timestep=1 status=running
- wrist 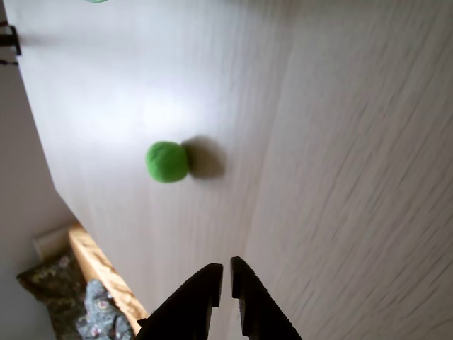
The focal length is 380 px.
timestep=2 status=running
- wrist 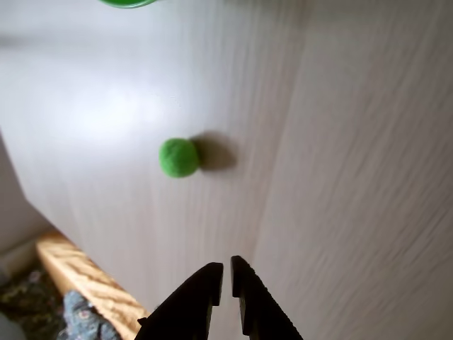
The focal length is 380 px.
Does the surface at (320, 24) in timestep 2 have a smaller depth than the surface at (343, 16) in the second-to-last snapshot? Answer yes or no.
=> no
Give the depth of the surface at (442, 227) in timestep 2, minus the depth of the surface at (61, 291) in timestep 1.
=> -183.6 centimetres
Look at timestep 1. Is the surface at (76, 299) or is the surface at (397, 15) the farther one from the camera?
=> the surface at (76, 299)
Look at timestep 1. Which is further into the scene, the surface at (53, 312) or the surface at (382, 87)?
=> the surface at (53, 312)
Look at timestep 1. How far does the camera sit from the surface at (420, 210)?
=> roughly 14.6 centimetres
